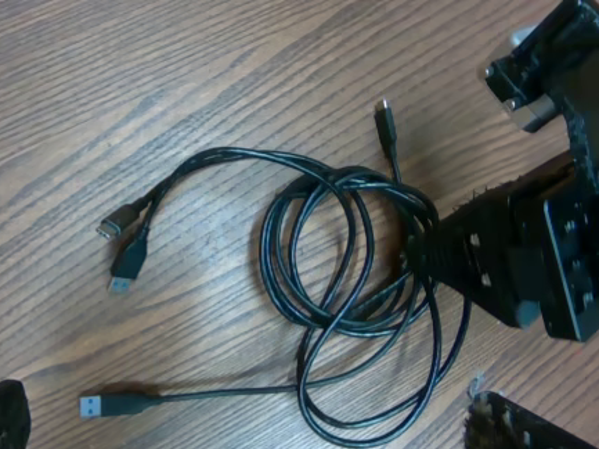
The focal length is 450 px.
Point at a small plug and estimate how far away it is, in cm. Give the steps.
Pixel: (112, 403)
Opposite edges: (79, 408), (160, 400)
Size in the image = √((160 − 79)² + (408 − 400)²) = 81 px
Real size ≈ 5.0 cm
Depth = focal length × real size ÷ size in the image = 450 × 5.0 ÷ 81 = 27.8 cm
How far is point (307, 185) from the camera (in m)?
0.31
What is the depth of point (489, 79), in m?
0.20
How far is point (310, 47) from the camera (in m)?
0.32
